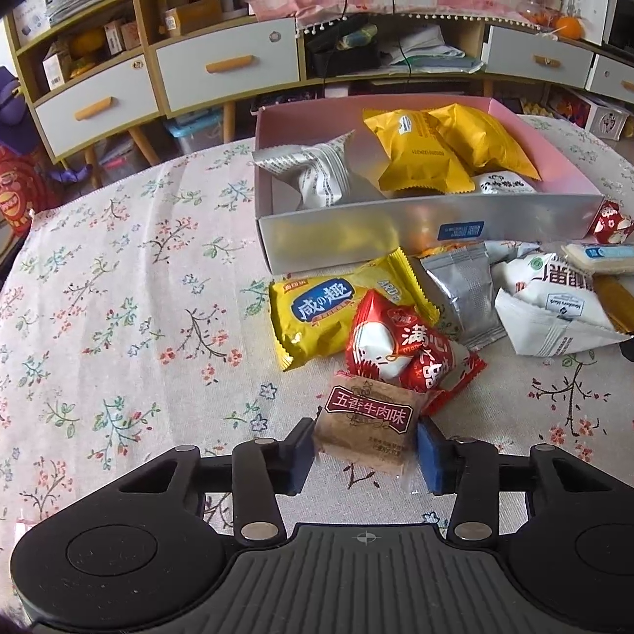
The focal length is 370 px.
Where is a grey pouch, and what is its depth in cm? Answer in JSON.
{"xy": [460, 271], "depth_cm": 17.7}
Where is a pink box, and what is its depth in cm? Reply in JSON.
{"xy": [344, 234], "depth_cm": 20.4}
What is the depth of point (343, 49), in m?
0.715
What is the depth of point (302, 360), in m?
0.175
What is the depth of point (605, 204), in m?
0.233
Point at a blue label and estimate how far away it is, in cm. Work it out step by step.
Pixel: (330, 293)
Opposite edges: (293, 314), (349, 284)
Span in pixels = sqrt((349 - 293)^2 + (314 - 284)^2) = 64 px
Real span ≈ 3.3 cm
Depth = focal length * real span / span in pixels = 370 * 3.3 / 64 = 19.1 cm
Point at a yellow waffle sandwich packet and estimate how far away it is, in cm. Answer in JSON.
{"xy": [422, 159], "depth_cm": 23.9}
